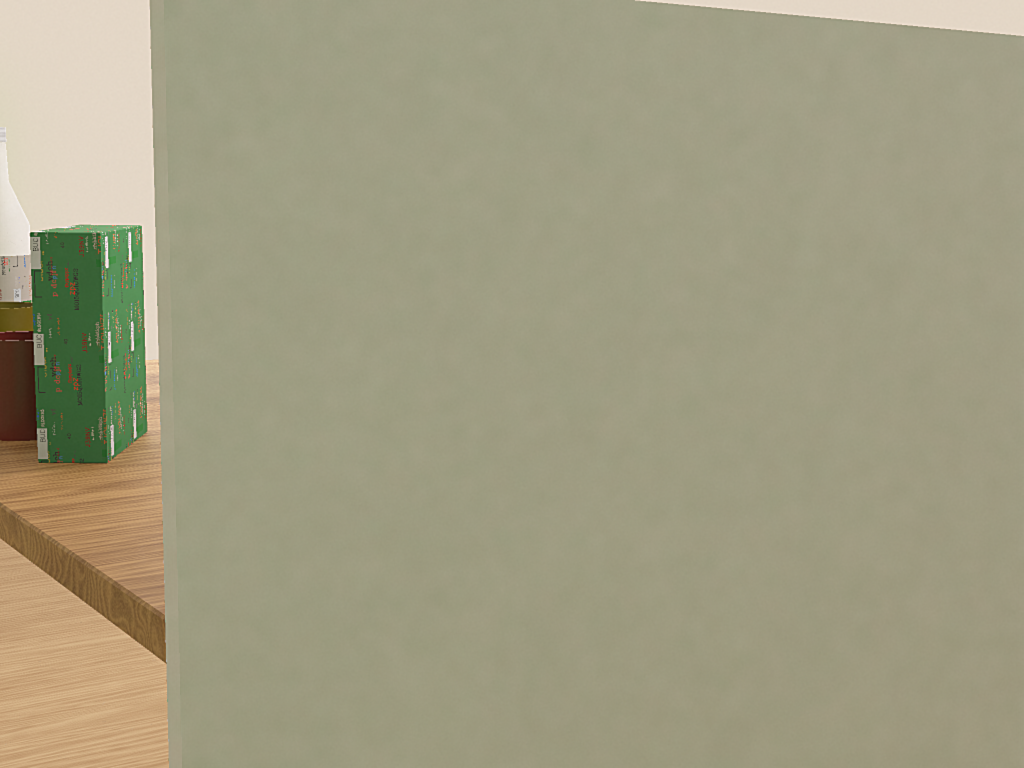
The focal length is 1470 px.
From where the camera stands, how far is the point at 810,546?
3.607 feet

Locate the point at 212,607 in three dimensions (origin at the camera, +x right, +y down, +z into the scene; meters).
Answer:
(-0.169, 0.126, 0.826)

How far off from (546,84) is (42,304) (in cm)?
57.2

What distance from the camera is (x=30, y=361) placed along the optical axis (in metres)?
1.383

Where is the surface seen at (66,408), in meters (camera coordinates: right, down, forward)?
(-0.390, 0.021, 1.285)

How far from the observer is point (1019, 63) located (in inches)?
45.86

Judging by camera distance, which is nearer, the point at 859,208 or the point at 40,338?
the point at 859,208

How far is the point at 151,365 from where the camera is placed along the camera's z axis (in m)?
1.910

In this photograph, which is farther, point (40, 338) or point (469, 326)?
point (40, 338)

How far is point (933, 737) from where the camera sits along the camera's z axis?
3.981ft

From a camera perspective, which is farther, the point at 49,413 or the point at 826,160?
the point at 49,413

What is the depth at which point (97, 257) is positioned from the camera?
1266mm

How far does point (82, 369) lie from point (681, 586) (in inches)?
22.62

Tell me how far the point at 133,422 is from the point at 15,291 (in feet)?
1.506

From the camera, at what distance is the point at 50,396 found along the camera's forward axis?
50.52 inches

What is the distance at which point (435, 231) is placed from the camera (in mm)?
878

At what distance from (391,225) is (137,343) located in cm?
61.3
